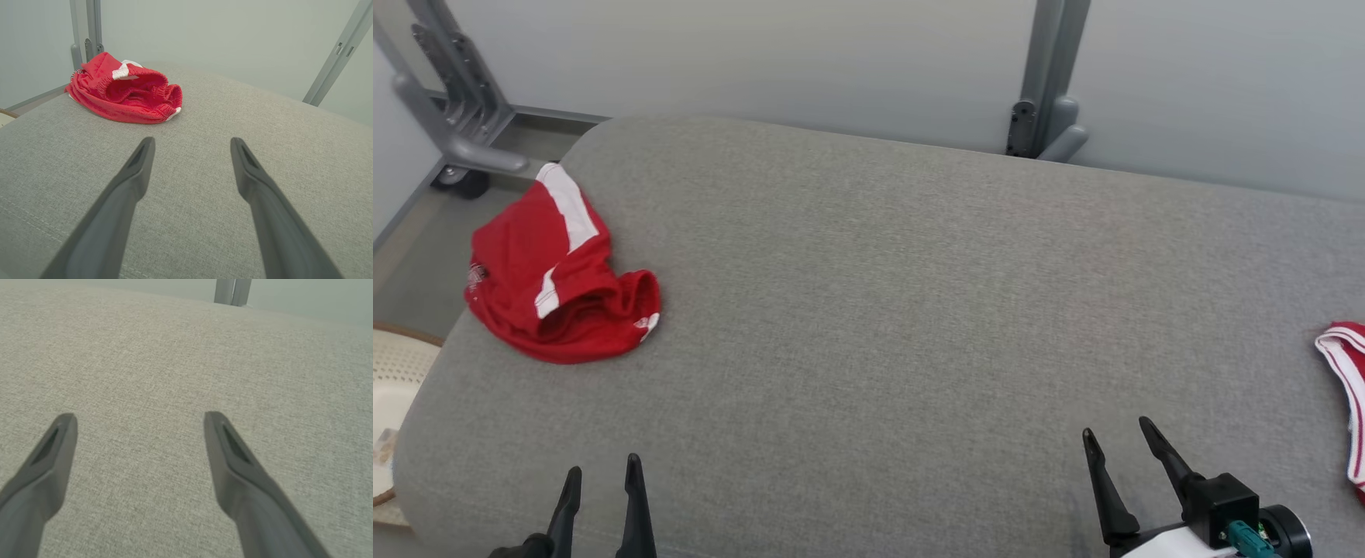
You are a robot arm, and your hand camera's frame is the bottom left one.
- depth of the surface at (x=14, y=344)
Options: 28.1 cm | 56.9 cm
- 28.1 cm
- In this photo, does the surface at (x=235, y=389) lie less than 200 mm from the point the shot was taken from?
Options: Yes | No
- No
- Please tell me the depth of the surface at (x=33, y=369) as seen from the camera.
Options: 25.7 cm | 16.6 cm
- 25.7 cm
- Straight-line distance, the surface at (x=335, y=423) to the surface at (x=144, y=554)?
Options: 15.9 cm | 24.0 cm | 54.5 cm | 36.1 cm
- 15.9 cm
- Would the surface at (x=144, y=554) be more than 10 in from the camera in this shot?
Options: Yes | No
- No
